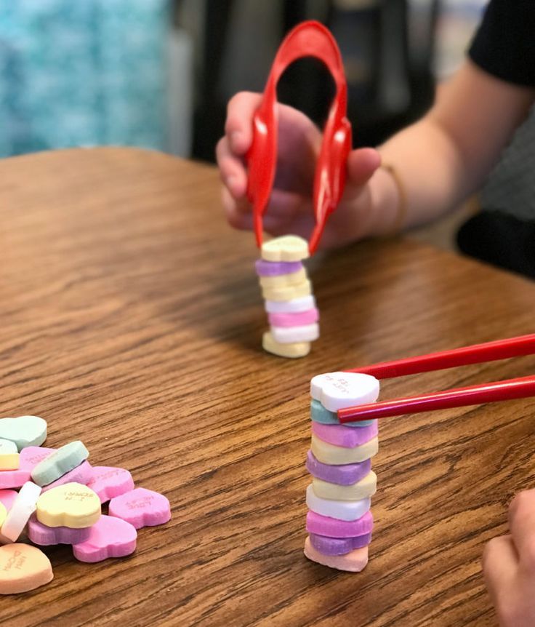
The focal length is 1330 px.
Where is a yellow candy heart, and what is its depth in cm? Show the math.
Location: (69, 506)
Opposite edges: (37, 508), (99, 505)
Span in the image = √((99 - 37)² + (508 - 505)²) = 62 px
Actual span ≈ 1.9 cm
Distance = focal length × actual span / span in the image = 1330 × 1.9 / 62 = 40.8 cm
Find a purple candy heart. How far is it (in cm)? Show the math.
Location: (339, 525)
Opposite edges: (307, 524), (373, 526)
Span in the image = √((373 - 307)² + (526 - 524)²) = 66 px
Actual span ≈ 2.0 cm
Distance = focal length × actual span / span in the image = 1330 × 2.0 / 66 = 40.3 cm
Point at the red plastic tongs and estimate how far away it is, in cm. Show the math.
Location: (332, 132)
Opposite edges: (310, 252), (312, 21)
Span in the image = √((312 - 310)² + (252 - 21)²) = 231 px
Actual span ≈ 10.3 cm
Distance = focal length × actual span / span in the image = 1330 × 10.3 / 231 = 59.3 cm
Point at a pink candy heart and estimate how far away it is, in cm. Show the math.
Location: (107, 540)
Opposite edges: (74, 553), (134, 529)
Span in the image = √((134 - 74)² + (553 - 529)²) = 65 px
Actual span ≈ 2.0 cm
Distance = focal length × actual span / span in the image = 1330 × 2.0 / 65 = 40.9 cm
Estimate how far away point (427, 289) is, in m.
0.62
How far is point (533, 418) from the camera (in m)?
0.49
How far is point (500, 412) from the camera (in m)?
0.49
